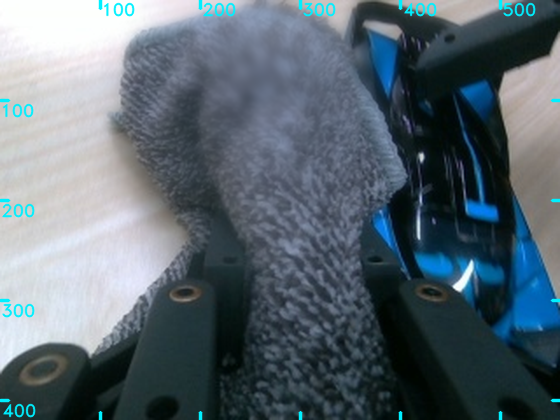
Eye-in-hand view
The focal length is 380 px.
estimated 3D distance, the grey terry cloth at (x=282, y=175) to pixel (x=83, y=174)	0.08m
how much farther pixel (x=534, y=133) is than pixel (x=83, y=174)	0.10m
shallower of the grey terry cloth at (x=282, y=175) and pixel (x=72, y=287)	The grey terry cloth at (x=282, y=175)
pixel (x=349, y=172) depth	0.07m
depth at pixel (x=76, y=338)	0.09m
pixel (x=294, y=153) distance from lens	0.07m
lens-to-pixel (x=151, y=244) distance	0.11m
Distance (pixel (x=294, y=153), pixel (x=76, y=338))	0.07m
